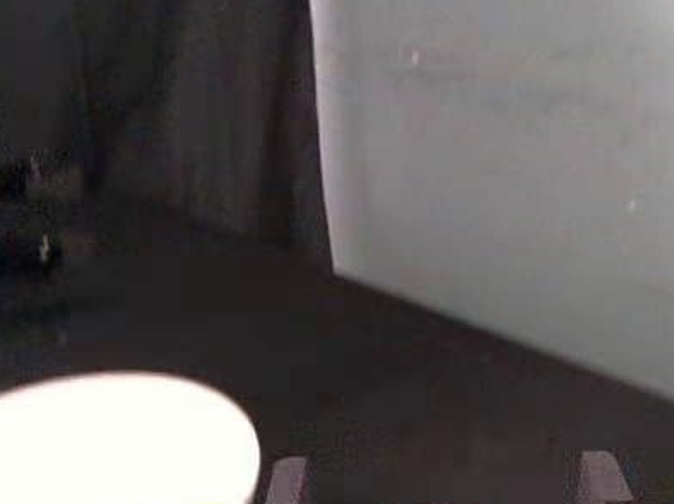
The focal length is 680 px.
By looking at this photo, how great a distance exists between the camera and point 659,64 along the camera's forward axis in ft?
2.127

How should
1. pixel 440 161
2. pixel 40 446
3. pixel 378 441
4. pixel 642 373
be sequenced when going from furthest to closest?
pixel 440 161, pixel 642 373, pixel 378 441, pixel 40 446

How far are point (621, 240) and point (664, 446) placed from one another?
0.393 m

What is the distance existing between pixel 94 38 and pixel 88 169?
17.3 centimetres

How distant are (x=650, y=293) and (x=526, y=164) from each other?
0.207m

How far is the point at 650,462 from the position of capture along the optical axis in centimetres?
36.3

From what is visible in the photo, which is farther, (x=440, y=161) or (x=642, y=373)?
(x=440, y=161)

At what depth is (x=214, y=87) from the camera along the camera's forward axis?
0.972 m

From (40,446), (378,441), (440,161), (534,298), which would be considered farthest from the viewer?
(440,161)

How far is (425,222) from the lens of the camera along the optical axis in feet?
3.081

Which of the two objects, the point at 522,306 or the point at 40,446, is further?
the point at 522,306

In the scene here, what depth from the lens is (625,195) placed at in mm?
709

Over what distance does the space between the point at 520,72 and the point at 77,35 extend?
55.2cm

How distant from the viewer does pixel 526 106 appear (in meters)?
0.774

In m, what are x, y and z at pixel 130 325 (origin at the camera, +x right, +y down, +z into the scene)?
(-0.159, 0.057, 0.541)

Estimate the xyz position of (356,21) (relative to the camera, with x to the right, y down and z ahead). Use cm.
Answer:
(2.9, -32.7, 94.3)

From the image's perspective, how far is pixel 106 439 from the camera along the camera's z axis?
300 millimetres

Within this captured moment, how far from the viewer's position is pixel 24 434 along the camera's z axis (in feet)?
0.945

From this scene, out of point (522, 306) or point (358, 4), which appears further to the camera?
point (358, 4)

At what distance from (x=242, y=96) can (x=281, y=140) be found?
0.295 feet

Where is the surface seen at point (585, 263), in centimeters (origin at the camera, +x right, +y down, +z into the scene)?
(29.2, 1.4, 76.6)

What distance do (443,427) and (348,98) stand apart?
0.677 metres

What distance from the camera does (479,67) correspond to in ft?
2.652
